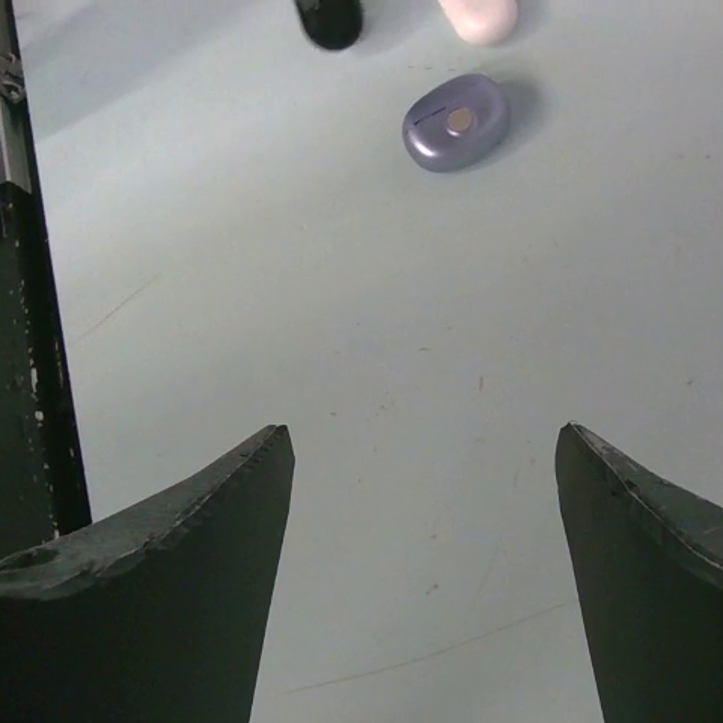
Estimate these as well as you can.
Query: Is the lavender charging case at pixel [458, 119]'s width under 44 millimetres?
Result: no
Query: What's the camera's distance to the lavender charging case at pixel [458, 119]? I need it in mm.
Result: 362
